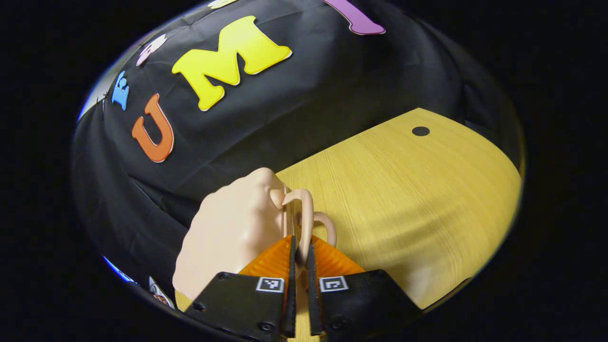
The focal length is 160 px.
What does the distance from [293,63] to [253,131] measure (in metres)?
0.249

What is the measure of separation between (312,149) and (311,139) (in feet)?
0.120

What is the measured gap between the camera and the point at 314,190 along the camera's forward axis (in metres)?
0.354

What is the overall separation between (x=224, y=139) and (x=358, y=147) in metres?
0.409

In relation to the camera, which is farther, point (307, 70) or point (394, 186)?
point (307, 70)

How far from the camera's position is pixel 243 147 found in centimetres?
44.1

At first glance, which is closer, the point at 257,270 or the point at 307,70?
the point at 257,270

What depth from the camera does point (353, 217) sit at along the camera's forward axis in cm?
24.7

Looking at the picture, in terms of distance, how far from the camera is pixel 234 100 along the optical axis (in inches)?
13.79

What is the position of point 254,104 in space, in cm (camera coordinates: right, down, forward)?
(-13.4, -21.5, 36.1)

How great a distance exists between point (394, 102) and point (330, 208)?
0.402m

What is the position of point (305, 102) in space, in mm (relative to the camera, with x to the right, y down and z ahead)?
(5, -214, 364)

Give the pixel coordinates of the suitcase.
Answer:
[232, 228]

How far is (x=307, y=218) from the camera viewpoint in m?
0.128

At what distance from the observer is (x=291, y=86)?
0.334m

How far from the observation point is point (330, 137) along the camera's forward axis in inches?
17.20

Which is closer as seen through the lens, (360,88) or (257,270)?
(257,270)

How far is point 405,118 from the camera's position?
380 mm
